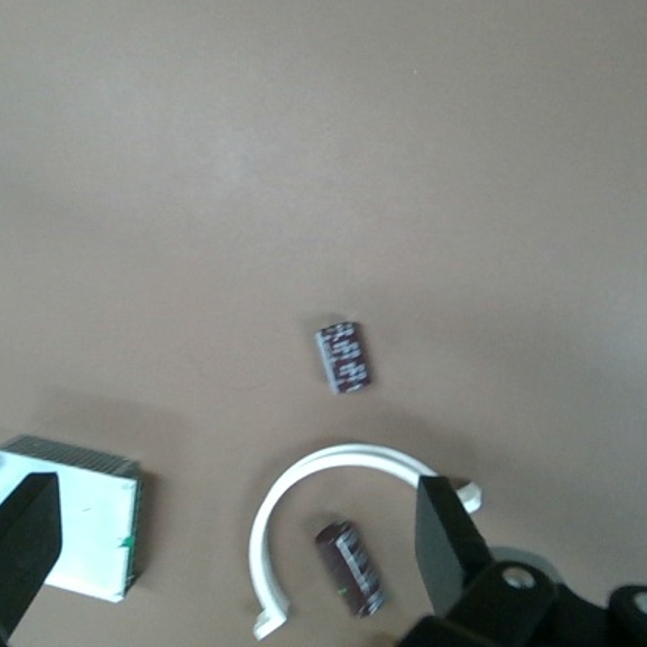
the dark brown cylindrical capacitor at (339, 541) - width	0.030 m.
